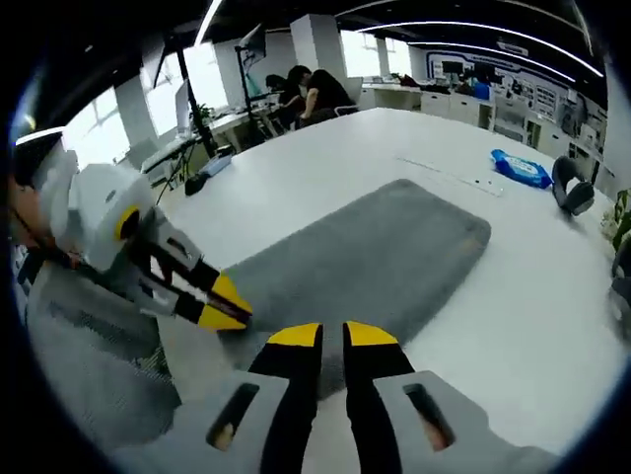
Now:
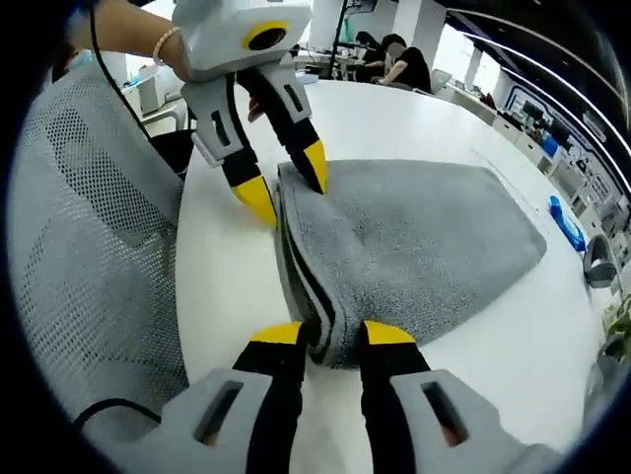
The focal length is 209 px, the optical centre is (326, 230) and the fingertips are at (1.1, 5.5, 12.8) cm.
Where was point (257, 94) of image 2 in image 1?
[157, 255]
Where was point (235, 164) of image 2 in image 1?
[183, 308]
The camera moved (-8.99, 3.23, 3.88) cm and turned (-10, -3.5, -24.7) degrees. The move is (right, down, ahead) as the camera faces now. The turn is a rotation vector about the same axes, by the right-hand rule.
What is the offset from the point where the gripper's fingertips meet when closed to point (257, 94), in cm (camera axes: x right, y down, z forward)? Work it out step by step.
In image 1: (157, 255)
Lens distortion: too large to triangulate
Depth by eye: about 13.8 cm
Right of the camera: about -5.6 cm
Down from the camera: about -11.1 cm
From the fingertips = (right, down, depth) - fingertips = (-5.6, -11.1, 13.8) - (1.1, 5.5, 12.8) = (-6.7, -16.6, 1.0) cm
Between the fingers? no
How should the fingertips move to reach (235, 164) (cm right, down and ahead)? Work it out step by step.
In image 1: (183, 308)
Lens distortion: too large to triangulate
Depth by eye: about 13.3 cm
Right of the camera: about -6.5 cm
Down from the camera: about -4.7 cm
From the fingertips = (right, down, depth) - fingertips = (-6.5, -4.7, 13.3) - (1.1, 5.5, 12.8) = (-7.6, -10.2, 0.5) cm
Between the fingers? no
